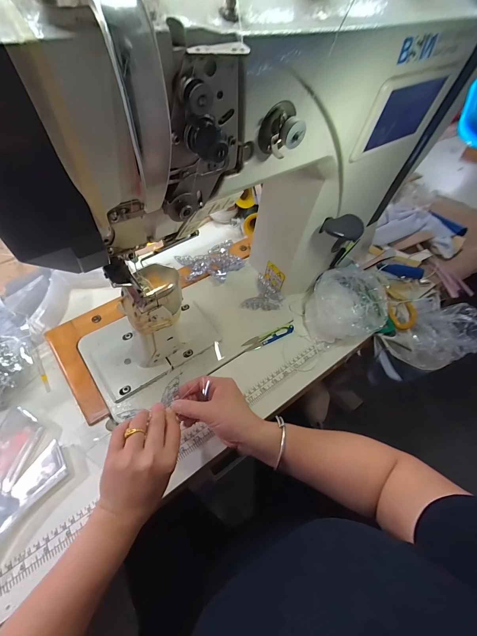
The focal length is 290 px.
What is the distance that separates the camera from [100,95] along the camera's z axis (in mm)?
163

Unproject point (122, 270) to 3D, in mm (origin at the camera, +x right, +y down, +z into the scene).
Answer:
(-126, -51, 311)

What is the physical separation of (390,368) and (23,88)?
2.144 ft

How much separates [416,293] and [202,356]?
48.2 centimetres

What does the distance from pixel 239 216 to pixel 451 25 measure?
51.5cm

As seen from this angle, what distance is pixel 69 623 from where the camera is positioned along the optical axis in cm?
25.0

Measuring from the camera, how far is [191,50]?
164 mm

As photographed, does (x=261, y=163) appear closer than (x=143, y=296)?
Yes

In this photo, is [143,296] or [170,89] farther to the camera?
[143,296]

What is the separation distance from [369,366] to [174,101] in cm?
60.1

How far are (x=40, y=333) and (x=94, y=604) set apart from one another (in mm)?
407

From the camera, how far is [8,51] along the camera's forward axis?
13.0 cm

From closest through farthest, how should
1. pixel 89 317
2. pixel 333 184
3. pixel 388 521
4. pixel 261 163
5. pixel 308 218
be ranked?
pixel 261 163 → pixel 388 521 → pixel 333 184 → pixel 308 218 → pixel 89 317

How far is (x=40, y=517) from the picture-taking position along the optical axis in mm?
355

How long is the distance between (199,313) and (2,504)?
373mm

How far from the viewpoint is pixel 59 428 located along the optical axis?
42.2 centimetres

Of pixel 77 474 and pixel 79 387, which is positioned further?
pixel 79 387

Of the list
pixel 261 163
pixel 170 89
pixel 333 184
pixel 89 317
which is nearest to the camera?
pixel 170 89

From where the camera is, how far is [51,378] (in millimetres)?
474

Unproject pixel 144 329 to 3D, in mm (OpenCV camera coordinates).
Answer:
(-124, 15, 381)

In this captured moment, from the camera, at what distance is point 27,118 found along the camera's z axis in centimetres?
14.9

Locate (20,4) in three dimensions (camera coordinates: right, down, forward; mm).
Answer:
(-103, -148, 135)

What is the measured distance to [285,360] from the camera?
0.506 metres
